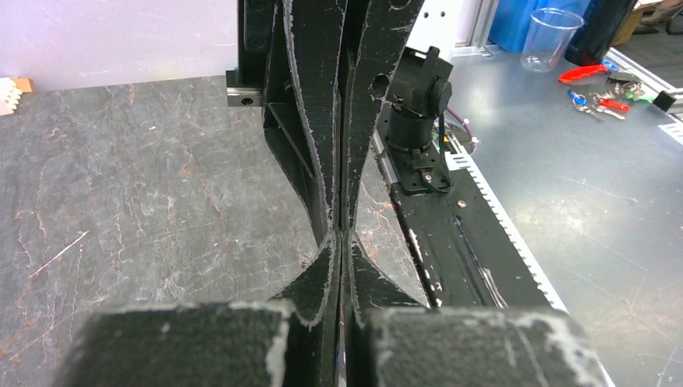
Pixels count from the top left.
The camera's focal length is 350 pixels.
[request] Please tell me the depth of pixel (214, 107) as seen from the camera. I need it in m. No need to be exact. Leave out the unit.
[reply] 0.58
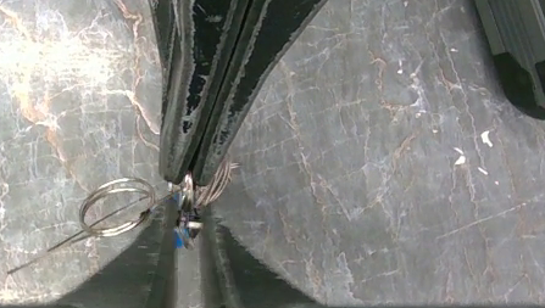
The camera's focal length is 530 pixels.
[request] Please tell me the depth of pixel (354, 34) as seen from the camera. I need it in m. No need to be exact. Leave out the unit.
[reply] 0.36
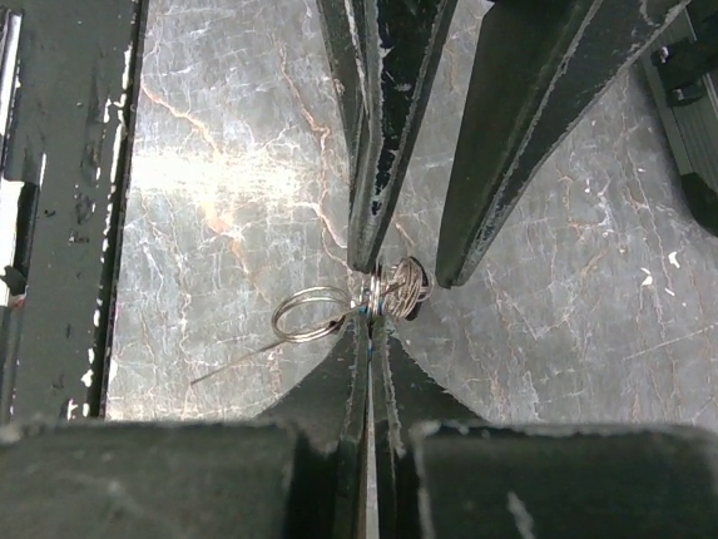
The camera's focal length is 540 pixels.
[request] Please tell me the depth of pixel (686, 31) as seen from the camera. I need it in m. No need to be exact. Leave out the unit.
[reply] 0.31
